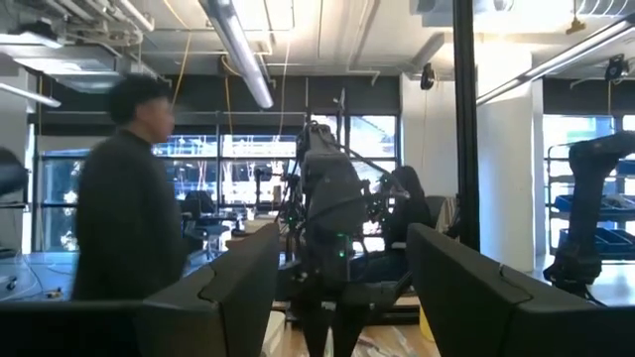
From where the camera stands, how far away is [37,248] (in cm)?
455.5

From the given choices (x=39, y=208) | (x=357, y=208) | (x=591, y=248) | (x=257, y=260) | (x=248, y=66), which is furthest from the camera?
(x=39, y=208)

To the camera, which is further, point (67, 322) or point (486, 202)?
point (486, 202)

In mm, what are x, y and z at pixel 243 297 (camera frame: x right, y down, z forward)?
(-16, 24, 67)

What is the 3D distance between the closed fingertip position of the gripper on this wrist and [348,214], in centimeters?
24.9

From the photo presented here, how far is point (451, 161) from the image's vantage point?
4374 millimetres

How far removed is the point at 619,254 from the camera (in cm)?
347.5

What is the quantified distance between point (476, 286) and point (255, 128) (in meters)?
4.76

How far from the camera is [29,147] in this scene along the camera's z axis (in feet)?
14.89

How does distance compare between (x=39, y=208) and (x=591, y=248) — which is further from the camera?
(x=39, y=208)

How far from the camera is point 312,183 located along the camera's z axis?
0.41 m

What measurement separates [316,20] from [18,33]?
118.40 inches

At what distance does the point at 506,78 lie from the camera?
149.95 inches

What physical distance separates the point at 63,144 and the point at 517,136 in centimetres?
618.9

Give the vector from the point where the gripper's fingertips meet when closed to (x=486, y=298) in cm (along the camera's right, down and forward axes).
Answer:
(2.4, 0.5, -4.4)

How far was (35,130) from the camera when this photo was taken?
4.61 meters

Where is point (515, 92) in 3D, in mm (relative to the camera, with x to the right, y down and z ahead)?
(2403, -1090, 3911)

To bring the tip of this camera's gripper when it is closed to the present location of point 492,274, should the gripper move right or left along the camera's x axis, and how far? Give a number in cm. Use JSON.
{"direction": "right", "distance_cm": 2.8}

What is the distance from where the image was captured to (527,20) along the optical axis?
127.77 inches

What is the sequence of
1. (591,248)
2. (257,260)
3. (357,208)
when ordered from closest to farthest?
(257,260)
(357,208)
(591,248)

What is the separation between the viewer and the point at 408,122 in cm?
450.4

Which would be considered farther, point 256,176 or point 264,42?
point 256,176

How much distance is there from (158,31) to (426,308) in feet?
14.61

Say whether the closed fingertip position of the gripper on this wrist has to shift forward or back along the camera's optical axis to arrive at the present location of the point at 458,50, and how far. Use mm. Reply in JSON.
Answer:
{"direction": "forward", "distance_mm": 642}

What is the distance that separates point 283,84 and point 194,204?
2.11 metres

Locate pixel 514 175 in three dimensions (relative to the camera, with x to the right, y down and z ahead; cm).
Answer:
(235.3, -7.8, 385.5)

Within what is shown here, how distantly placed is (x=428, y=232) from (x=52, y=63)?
533.8cm
